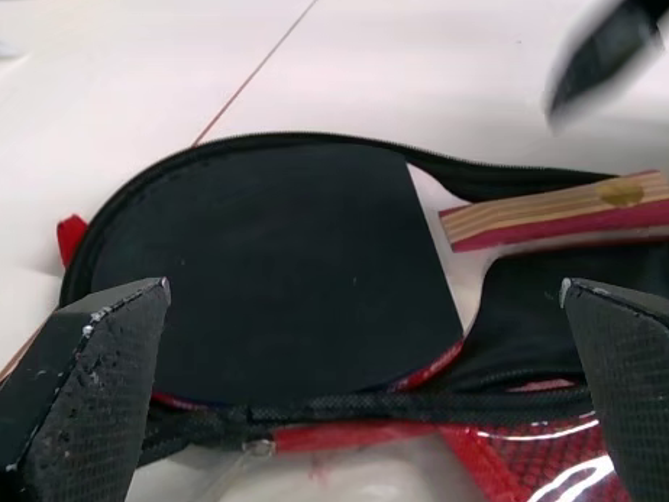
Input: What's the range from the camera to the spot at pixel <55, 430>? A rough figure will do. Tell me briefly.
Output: The depth is 6 cm.
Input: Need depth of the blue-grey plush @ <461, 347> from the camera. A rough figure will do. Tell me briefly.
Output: I can't find the blue-grey plush in this picture.
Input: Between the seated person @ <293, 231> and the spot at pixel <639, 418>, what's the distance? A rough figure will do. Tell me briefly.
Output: I don't see any seated person in this image.
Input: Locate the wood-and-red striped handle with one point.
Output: <566, 210>
